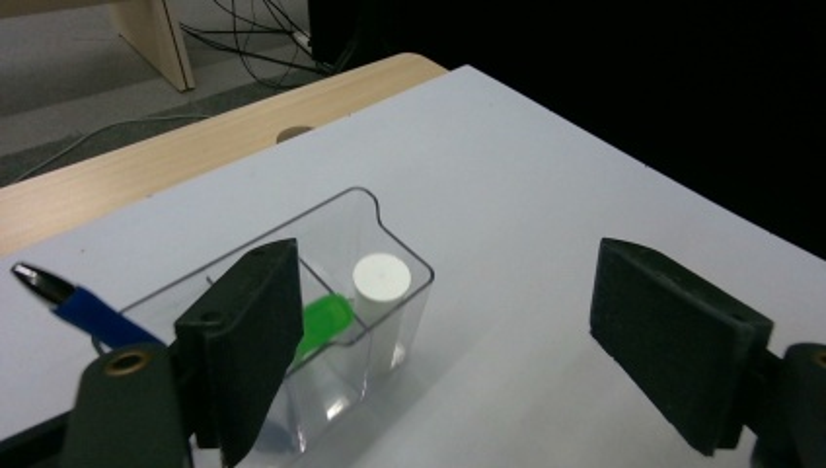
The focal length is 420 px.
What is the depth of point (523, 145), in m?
0.437
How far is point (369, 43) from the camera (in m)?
1.300
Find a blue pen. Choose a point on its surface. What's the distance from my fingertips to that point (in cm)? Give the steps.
Where the fingertips would meet: at (448, 262), depth ≈ 11.4 cm
Blue pen: at (76, 305), depth ≈ 13.5 cm
Ahead = object depth - fingertip depth = 13.5 - 11.4 = 2.1 cm
Right of the fingertips ≈ -11.8 cm
Down from the fingertips ≈ 1.5 cm
Distance = sqrt(ahead^2 + right^2 + down^2) = sqrt(2.1^2 + (-11.8)^2 + 1.5^2) = 12.1 cm
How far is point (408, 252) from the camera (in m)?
0.213
